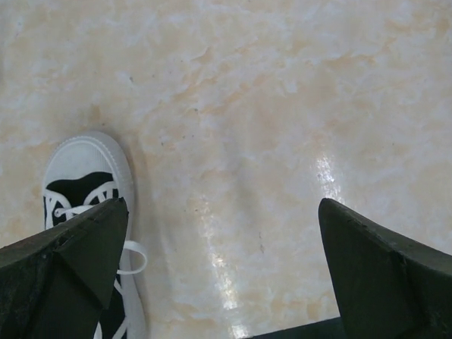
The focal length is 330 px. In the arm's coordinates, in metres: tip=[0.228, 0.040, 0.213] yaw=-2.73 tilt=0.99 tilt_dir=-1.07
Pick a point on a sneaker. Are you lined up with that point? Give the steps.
Sneaker: at (88, 177)
Where the gripper would land, going straight down: (248, 200)
Gap right in the picture ≈ -0.156 m
Gap up in the picture ≈ 0.022 m
Picture right, in the arm's axes = (cos(yaw), sin(yaw)) = (cos(-2.73), sin(-2.73)) = (-0.916, -0.400)
Picture up, in the arm's axes = (-sin(yaw), cos(yaw)) = (0.400, -0.916)
Move = gap right * picture right + gap up * picture up = -0.156 * (-0.916, -0.400) + 0.022 * (0.400, -0.916) = (0.152, 0.042) m
Target = tip + move = (0.228, 0.040) + (0.152, 0.042) = (0.380, 0.082) m
Length of the move = sqrt(0.152^2 + 0.042^2) = 0.158 m
Lined up (within 0.02 m)? 0.158 >= 0.02, so no
